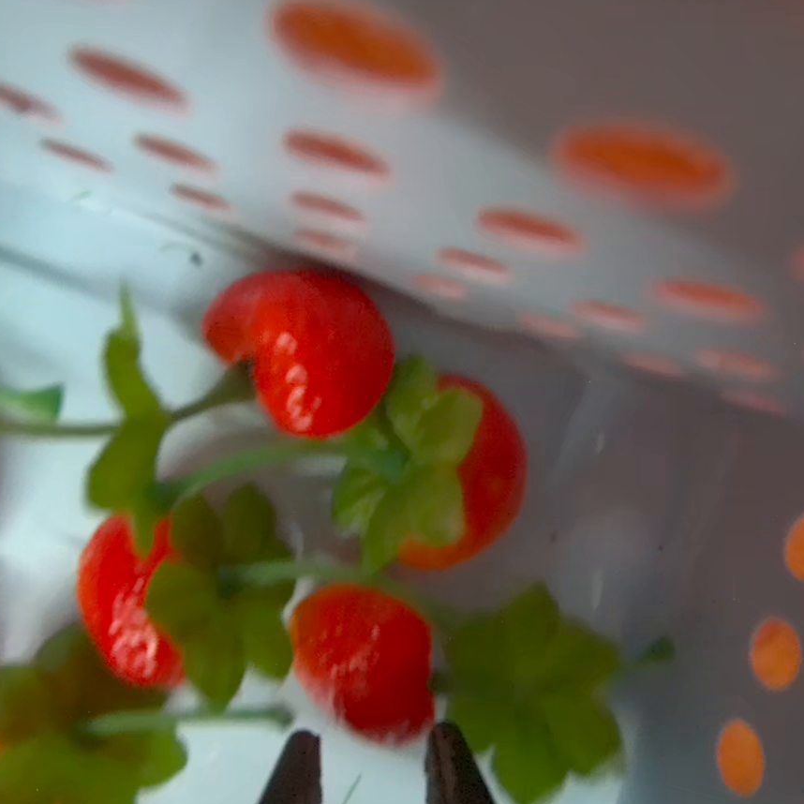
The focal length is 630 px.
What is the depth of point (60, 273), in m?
0.101
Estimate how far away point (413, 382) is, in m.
0.099
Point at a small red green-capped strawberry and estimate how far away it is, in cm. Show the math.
Location: (298, 321)
Edges: (251, 275), (366, 415)
Size in pixels = √((366 − 251)² + (415 − 275)²) = 181 px
Real size ≈ 2.6 cm
Depth = focal length × real size / size in pixels = 630 × 2.6 / 181 = 9.0 cm
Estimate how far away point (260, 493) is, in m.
0.101
